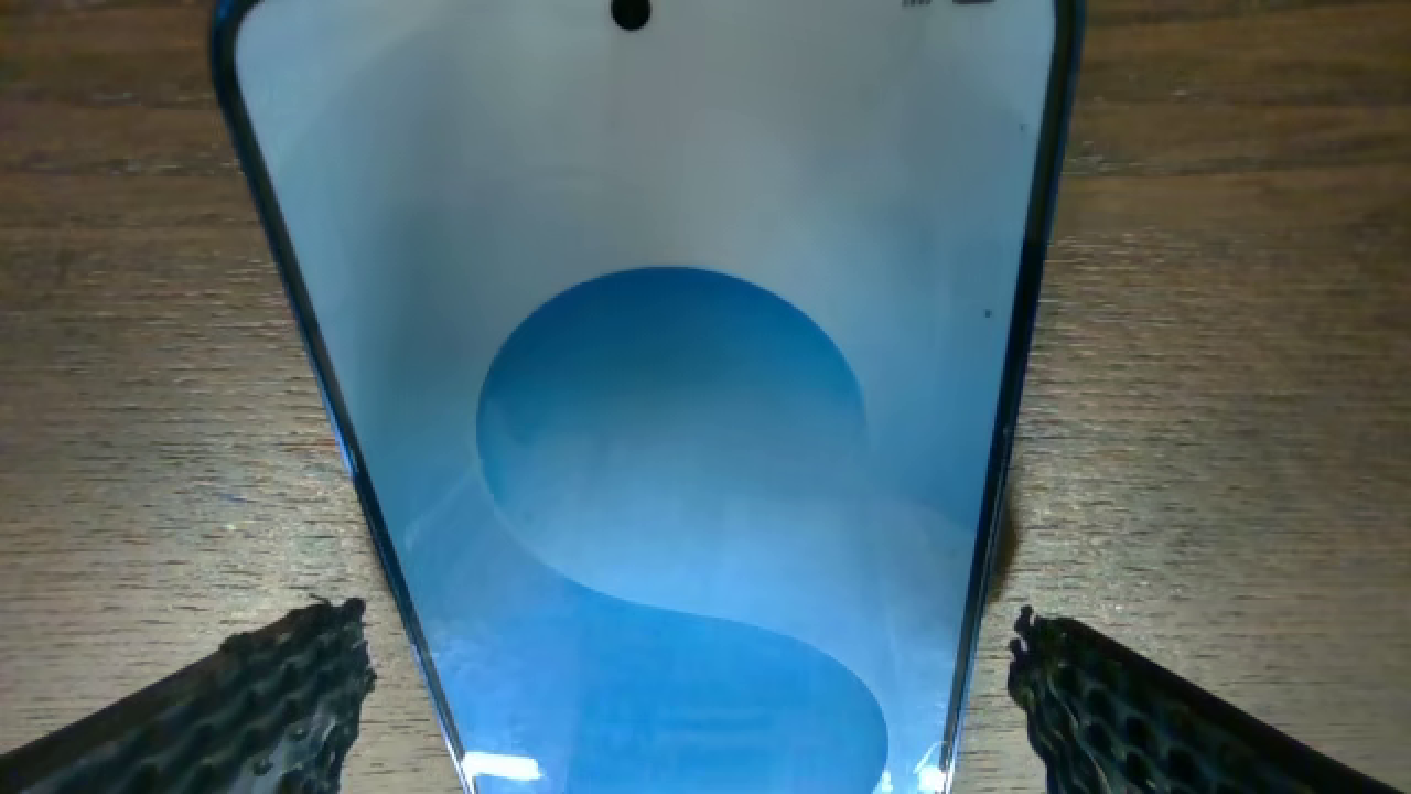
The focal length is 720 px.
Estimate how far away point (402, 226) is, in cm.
7.6
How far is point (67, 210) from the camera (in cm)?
7.7
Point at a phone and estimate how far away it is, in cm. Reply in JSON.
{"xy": [653, 219], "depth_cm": 7.5}
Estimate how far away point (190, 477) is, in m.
0.094
